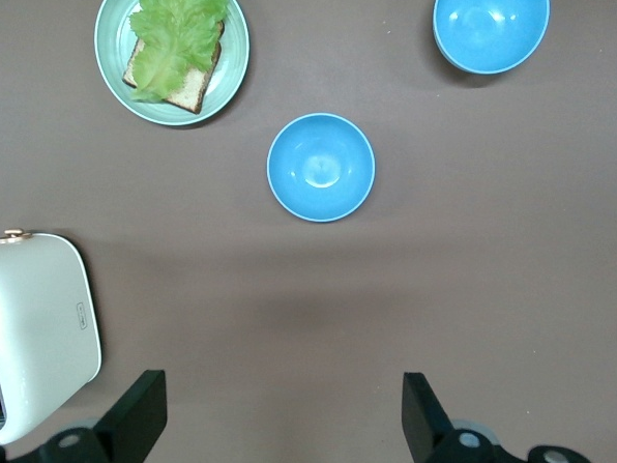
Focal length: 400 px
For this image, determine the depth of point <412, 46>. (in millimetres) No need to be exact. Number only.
520
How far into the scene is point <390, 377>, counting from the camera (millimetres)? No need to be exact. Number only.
599
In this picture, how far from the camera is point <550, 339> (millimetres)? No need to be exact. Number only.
580
